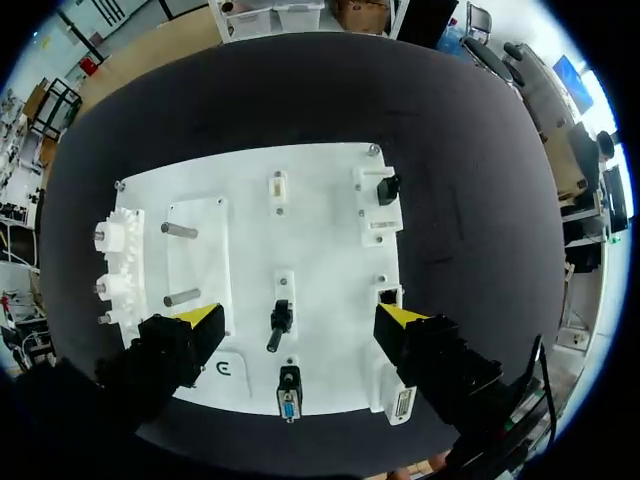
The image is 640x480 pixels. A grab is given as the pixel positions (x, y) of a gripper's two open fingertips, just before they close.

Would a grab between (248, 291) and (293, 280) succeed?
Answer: No

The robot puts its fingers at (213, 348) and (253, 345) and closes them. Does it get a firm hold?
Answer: No

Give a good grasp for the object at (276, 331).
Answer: [[256, 324], [303, 315]]

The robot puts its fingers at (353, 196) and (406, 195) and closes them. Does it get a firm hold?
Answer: Yes

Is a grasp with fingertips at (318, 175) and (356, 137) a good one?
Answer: No

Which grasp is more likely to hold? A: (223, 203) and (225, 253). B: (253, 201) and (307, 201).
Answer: B

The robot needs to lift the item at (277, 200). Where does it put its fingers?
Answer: [[257, 194], [303, 193]]

